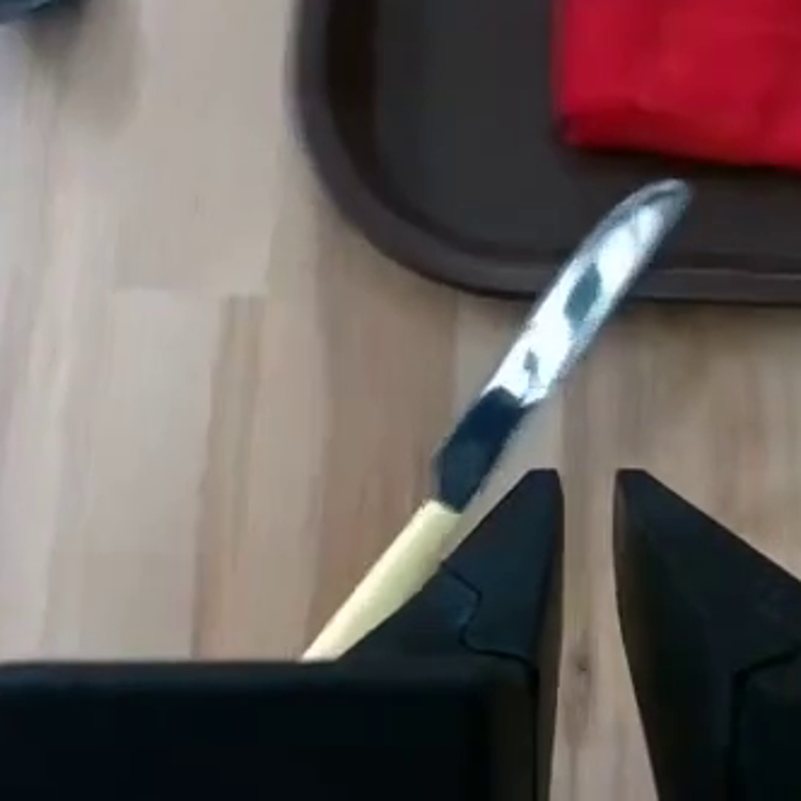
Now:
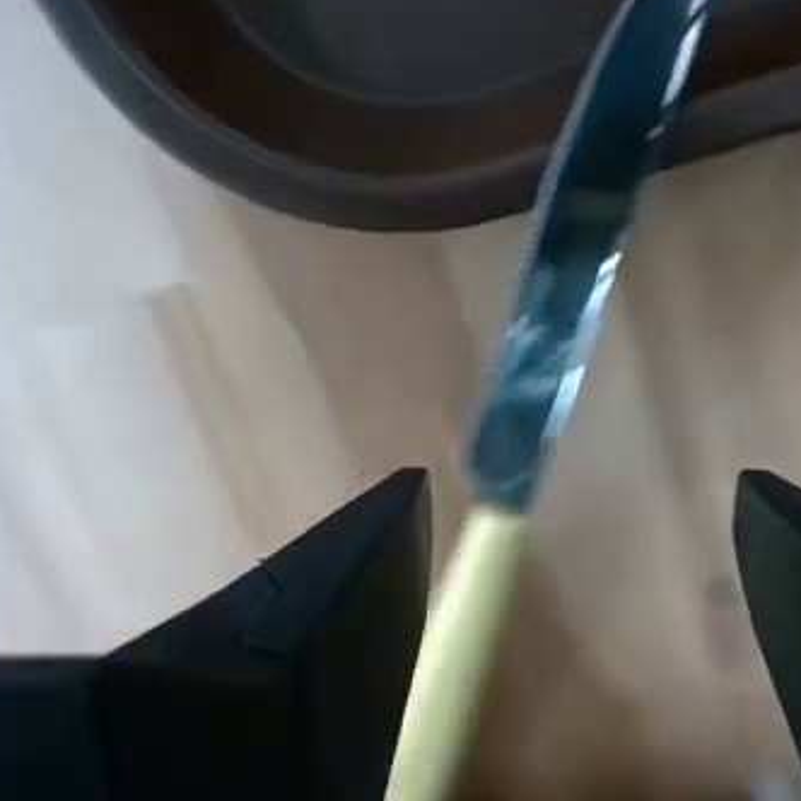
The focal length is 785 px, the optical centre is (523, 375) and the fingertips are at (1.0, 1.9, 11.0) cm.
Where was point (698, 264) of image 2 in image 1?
[620, 391]
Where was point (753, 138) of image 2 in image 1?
[671, 304]
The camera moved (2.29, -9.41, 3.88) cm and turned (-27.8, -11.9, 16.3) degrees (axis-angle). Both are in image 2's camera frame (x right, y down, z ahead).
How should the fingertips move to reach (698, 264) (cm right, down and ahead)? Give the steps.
In image 1: (620, 391)
Lens distortion: small
With the camera's turn undone = (620, 391) rotated by (27.8, 11.9, -16.3) degrees = (757, -87)
Disparity in y = -87 − 264 = -351 px
Pixels from centre = -87 − 375 = -462 px
Depth = (focal length × move down − pixels from centre × move ahead) ÷ disparity = (785 × (-9.41) − (-462) × 3.88) ÷ (-351) = (-7386.85 − (-1792.56)) ÷ (-351) = -5594.29 ÷ (-351) = 15.9 cm
Right of the camera = (x − centre x) × depth ÷ focal length = (698 − 523) × 15.9 ÷ 785 = 3.5 cm
Down from the camera = (y − centre y) × depth ÷ focal length = (264 − 375) × 15.9 ÷ 785 = -2.2 cm
Offset = (right, down, depth) − fingertips = (3.5, -2.2, 15.9) − (1.0, 1.9, 11.0) = (2.5, -4.1, 4.9) cm
Between the fingers? no
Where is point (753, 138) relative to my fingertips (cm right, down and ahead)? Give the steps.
In image 1: (671, 304)
Lens distortion: small
With the camera's turn undone = (671, 304) rotated by (27.8, 11.9, -16.3) degrees = (803, -235)
Disparity in y = -235 − 138 = -373 px
Pixels from centre = -235 − 375 = -610 px
Depth = (focal length × move down − pixels from centre × move ahead) ÷ disparity = (785 × (-9.41) − (-610) × 3.88) ÷ (-373) = (-7386.85 − (-2366.8)) ÷ (-373) = -5020.05 ÷ (-373) = 13.5 cm
Right of the camera = (x − centre x) × depth ÷ focal length = (753 − 523) × 13.5 ÷ 785 = 4.0 cm
Down from the camera = (y − centre y) × depth ÷ focal length = (138 − 375) × 13.5 ÷ 785 = -4.1 cm
Offset = (right, down, depth) − fingertips = (4.0, -4.1, 13.5) − (1.0, 1.9, 11.0) = (3.0, -6.0, 2.5) cm
Between the fingers? no
